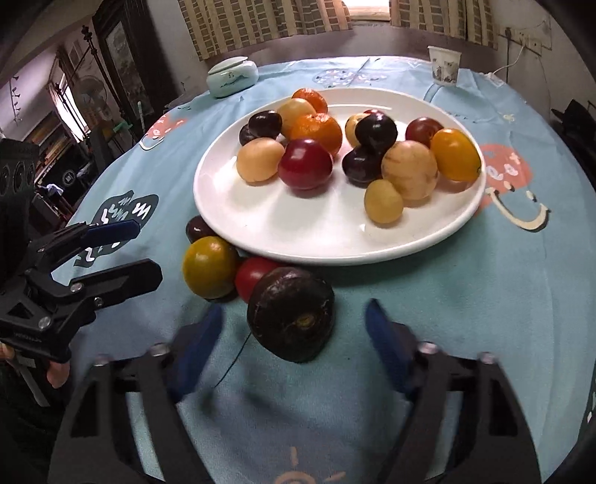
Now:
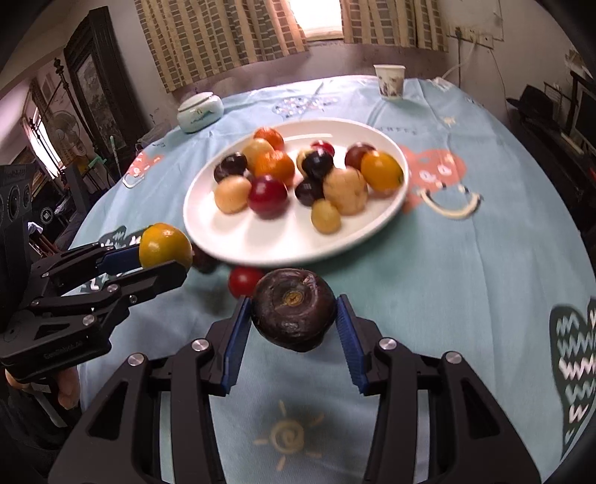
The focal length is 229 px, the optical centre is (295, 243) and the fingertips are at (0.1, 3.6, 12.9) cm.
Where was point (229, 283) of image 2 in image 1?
[236, 279]
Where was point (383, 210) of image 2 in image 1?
[458, 206]
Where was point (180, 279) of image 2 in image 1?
[155, 282]
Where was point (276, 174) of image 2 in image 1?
[319, 139]
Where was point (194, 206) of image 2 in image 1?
[209, 173]
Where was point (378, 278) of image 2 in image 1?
[446, 295]
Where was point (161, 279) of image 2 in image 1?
[131, 281]
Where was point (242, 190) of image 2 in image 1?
[272, 155]
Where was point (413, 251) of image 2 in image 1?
[485, 264]
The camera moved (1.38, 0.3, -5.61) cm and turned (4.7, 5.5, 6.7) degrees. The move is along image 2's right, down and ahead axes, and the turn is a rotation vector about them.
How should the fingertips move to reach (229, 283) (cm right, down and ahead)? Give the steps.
In image 1: (236, 279)
Lens distortion: small
Corrected for the turn = (236, 279) rotated by (-4.7, -5.5, -6.7) degrees = (217, 308)
Shift in y = 308 - 283 = 25 px
Pixels from centre = 308 - 243 = 65 px
Depth = (focal length · move down - pixels from centre · move ahead) / shift = (229 · 0.3 - 65 · (-5.61)) / 25 = (68.7 - (-364.65)) / 25 = 433.35 / 25 = 17.3 cm
Right of the camera ≈ -5.2 cm
Down from the camera ≈ 3.1 cm
Offset = (right, down, depth) - fingertips = (-5.2, 3.1, 17.3) - (0.1, 3.6, 12.9) = (-5.3, -0.5, 4.4) cm
Between the fingers? no
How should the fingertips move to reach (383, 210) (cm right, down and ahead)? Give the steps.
In image 1: (458, 206)
Lens distortion: too large to triangulate
Estimated depth ≈ 19.8 cm
Right of the camera ≈ 8.1 cm
Down from the camera ≈ -3.0 cm
Offset = (right, down, depth) - fingertips = (8.1, -3.0, 19.8) - (0.1, 3.6, 12.9) = (8.0, -6.6, 6.9) cm
Between the fingers? no
